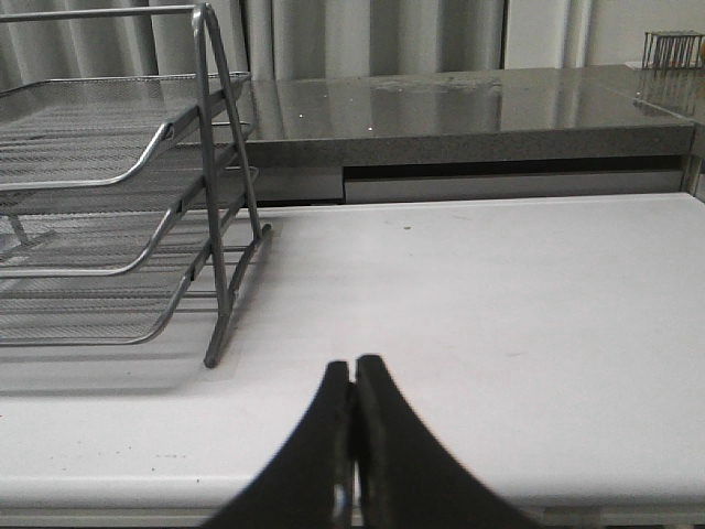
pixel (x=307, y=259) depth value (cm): 60
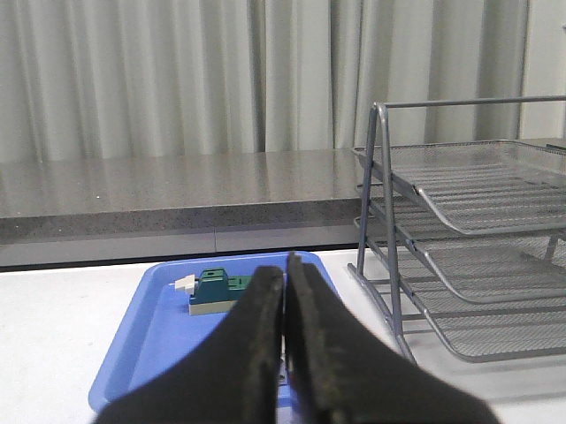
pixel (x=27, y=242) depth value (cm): 71
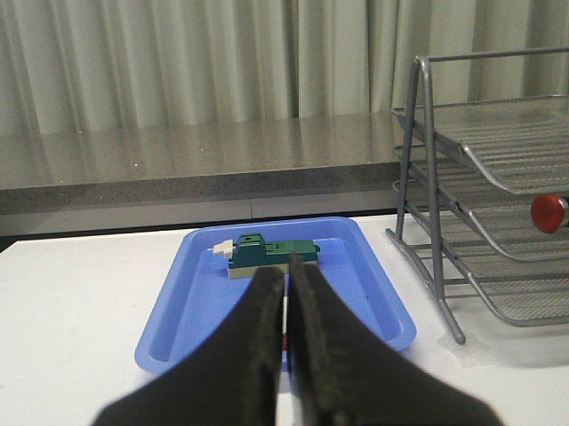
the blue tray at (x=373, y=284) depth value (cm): 49
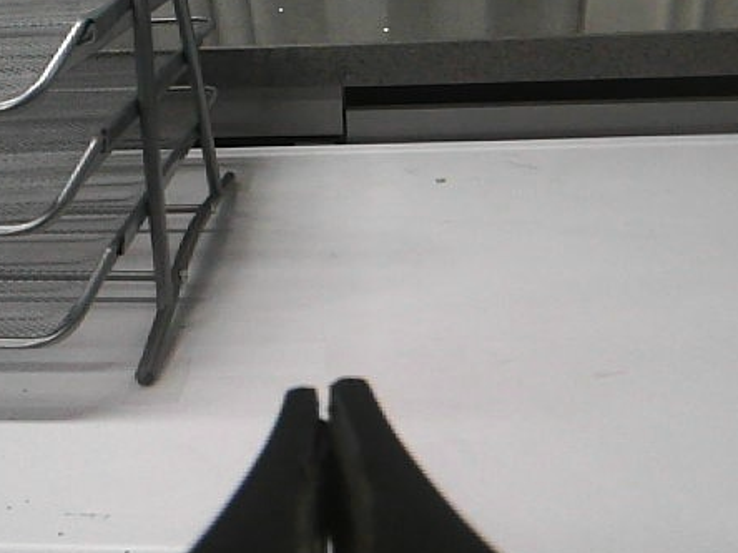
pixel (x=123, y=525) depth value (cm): 35
